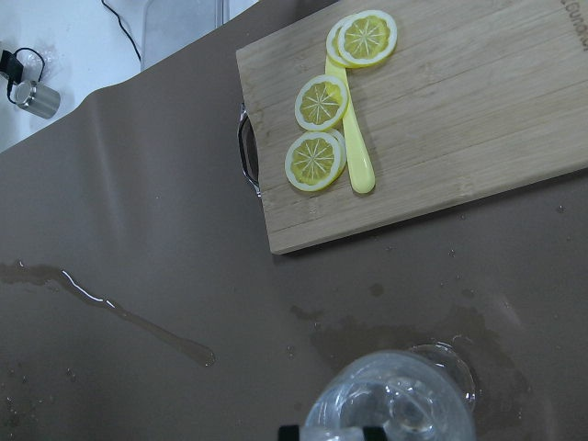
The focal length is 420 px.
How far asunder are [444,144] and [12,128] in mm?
840

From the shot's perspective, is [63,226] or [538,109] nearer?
[538,109]

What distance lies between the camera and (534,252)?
337 mm

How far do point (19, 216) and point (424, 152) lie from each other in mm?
564

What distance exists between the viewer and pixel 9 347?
0.57 m

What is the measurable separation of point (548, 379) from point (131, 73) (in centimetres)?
72.1

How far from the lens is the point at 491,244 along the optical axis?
0.35 meters

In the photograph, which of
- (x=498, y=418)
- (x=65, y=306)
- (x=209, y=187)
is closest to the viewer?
(x=498, y=418)

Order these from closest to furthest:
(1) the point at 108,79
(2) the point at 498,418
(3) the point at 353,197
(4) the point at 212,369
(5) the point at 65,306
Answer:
(2) the point at 498,418 < (3) the point at 353,197 < (4) the point at 212,369 < (5) the point at 65,306 < (1) the point at 108,79

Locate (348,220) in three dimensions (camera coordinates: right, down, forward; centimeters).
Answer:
(4.9, 0.1, 38.8)

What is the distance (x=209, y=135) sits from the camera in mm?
494

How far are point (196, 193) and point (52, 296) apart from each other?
24.7 cm

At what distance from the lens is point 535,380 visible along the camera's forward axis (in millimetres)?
321

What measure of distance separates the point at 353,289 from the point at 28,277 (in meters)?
0.46

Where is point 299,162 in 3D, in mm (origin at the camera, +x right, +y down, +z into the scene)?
(4, -55, 412)

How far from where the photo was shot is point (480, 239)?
35.5cm

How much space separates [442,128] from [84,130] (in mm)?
469

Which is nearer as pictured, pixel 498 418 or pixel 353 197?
pixel 498 418

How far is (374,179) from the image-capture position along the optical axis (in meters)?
0.38

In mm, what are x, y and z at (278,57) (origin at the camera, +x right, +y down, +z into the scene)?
(-17, -173, 454)

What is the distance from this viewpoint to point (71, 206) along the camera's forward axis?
56.9 centimetres

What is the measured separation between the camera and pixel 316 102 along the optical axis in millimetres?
416

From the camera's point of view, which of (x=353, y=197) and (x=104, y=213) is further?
(x=104, y=213)
